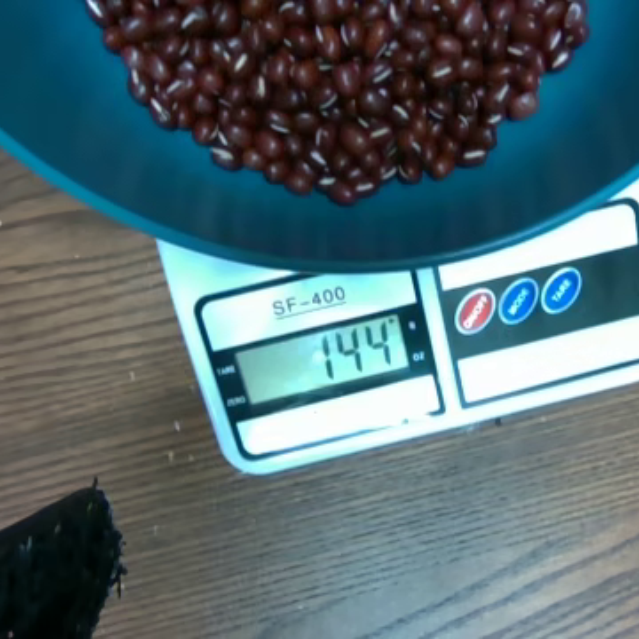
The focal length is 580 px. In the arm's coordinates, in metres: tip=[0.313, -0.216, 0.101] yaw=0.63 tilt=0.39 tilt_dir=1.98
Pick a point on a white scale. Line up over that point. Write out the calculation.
White scale: pixel (352, 362)
Spot straight below the gripper: (371, 402)
Gap right in the picture ≈ -0.006 m
Gap up in the picture ≈ 0.013 m
Picture right, in the arm's axes = (cos(yaw), sin(yaw)) = (cos(0.63), sin(0.63)) = (0.808, 0.589)
Picture up, in the arm's axes = (-sin(yaw), cos(yaw)) = (-0.589, 0.808)
Move = gap right × picture right + gap up × picture up = -0.006 × (0.808, 0.589) + 0.013 × (-0.589, 0.808) = (-0.013, 0.007) m
New position = tip + move = (0.313, -0.216) + (-0.013, 0.007) = (0.300, -0.209) m
Distance to move = √((-0.013)² + 0.007²) = 0.015 m
Lined up already (within 0.02 m)? 0.015 < 0.02, so yes
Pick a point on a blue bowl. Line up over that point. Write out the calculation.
Blue bowl: pixel (13, 55)
Spot straight below the gripper: (371, 402)
Gap right in the picture ≈ -0.072 m
Gap up in the picture ≈ 0.082 m
Picture right, in the arm's axes = (cos(yaw), sin(yaw)) = (cos(0.63), sin(0.63)) = (0.808, 0.589)
Picture up, in the arm's axes = (-sin(yaw), cos(yaw)) = (-0.589, 0.808)
Move = gap right × picture right + gap up × picture up = -0.072 × (0.808, 0.589) + 0.082 × (-0.589, 0.808) = (-0.106, 0.024) m
New position = tip + move = (0.313, -0.216) + (-0.106, 0.024) = (0.207, -0.192) m
Distance to move = √((-0.106)² + 0.024²) = 0.109 m
Lined up already (within 0.02 m)? 0.109 ≥ 0.02, so no
